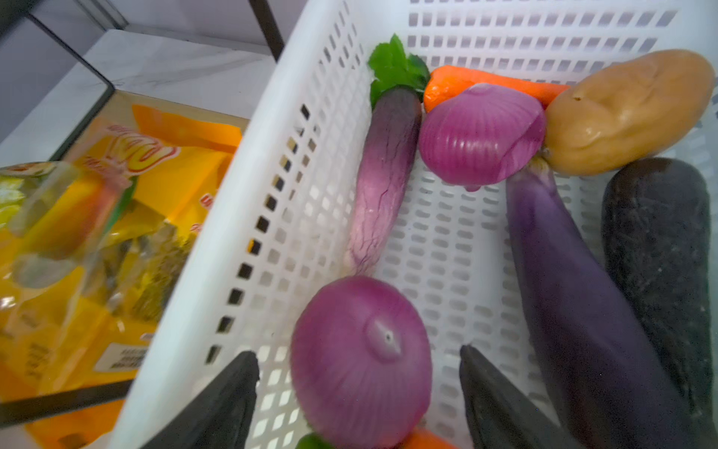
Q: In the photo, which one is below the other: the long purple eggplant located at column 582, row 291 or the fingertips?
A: the fingertips
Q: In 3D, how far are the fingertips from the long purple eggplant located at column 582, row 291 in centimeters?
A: 11.6 centimetres
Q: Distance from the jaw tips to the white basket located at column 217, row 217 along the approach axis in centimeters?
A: 3.0 centimetres
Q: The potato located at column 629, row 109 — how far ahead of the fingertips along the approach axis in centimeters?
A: 8.3 centimetres
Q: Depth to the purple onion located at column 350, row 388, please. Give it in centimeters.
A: 10.8 centimetres
